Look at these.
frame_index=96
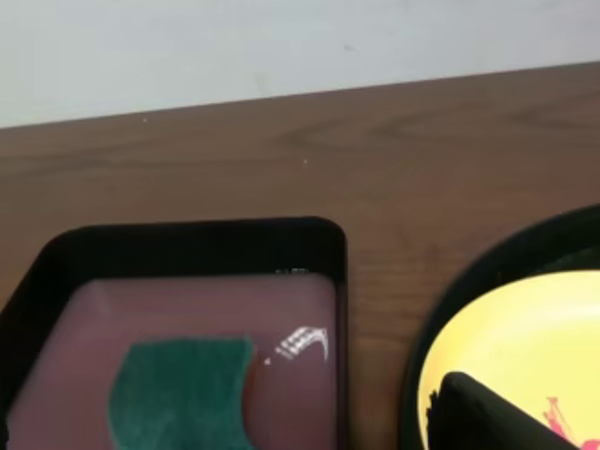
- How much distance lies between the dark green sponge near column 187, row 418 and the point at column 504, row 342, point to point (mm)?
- 158 mm
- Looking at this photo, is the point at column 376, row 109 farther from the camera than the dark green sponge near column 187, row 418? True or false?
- true
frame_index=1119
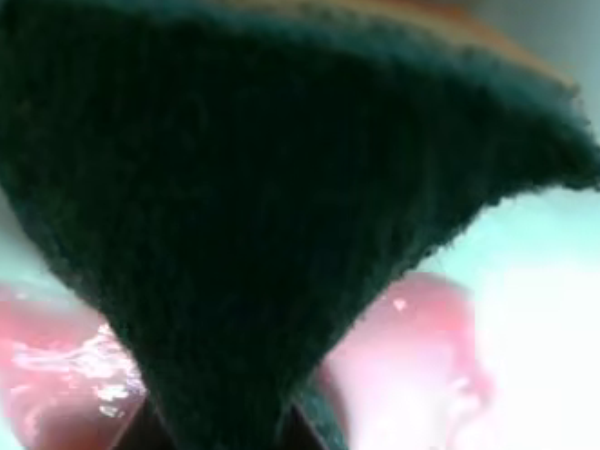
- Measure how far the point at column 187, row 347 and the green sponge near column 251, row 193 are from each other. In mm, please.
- 21 mm
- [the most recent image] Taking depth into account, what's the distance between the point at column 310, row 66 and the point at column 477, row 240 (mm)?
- 53 mm
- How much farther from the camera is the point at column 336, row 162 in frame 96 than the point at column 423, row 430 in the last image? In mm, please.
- 356 mm
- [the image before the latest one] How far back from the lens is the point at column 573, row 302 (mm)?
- 318 mm
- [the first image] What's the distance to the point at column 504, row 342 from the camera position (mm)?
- 306 mm
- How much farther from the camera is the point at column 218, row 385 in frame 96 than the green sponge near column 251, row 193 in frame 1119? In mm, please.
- 207 mm
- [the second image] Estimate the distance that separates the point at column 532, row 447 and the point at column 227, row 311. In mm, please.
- 92 mm
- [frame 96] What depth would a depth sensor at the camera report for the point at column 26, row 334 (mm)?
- 322 mm
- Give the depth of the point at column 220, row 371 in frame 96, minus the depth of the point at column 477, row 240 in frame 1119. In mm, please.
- 176 mm
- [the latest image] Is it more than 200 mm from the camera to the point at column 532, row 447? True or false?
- false
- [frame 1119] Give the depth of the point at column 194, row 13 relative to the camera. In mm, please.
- 62 mm
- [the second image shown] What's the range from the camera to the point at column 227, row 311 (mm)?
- 71 mm
